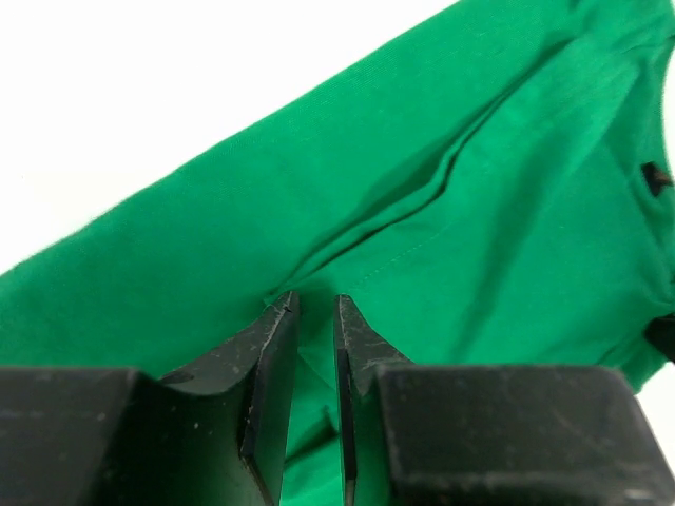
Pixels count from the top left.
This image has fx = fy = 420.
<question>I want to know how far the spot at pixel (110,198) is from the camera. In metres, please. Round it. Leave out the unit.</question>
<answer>0.13</answer>
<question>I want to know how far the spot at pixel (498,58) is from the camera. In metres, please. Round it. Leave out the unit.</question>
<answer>0.16</answer>
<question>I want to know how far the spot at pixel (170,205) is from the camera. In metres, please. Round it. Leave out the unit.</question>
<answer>0.13</answer>
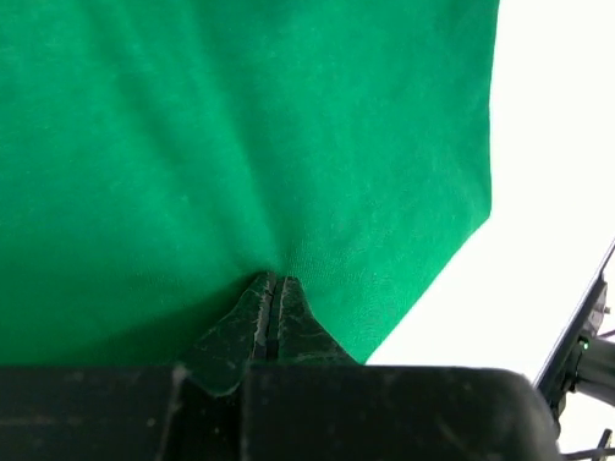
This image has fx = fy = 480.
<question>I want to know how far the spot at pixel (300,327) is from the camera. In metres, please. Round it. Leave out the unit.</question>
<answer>0.10</answer>
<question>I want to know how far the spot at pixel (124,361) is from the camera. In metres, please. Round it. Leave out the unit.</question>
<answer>0.11</answer>
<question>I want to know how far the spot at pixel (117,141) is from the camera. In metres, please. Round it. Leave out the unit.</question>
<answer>0.10</answer>
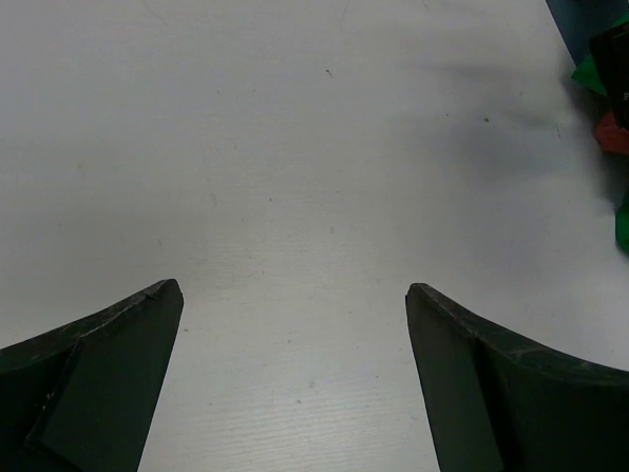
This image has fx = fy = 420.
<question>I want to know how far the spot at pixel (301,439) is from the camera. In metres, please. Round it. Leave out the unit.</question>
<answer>0.37</answer>
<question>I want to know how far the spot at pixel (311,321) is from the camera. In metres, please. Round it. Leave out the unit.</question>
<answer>0.40</answer>
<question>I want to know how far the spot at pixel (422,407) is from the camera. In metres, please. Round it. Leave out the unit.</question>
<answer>0.41</answer>
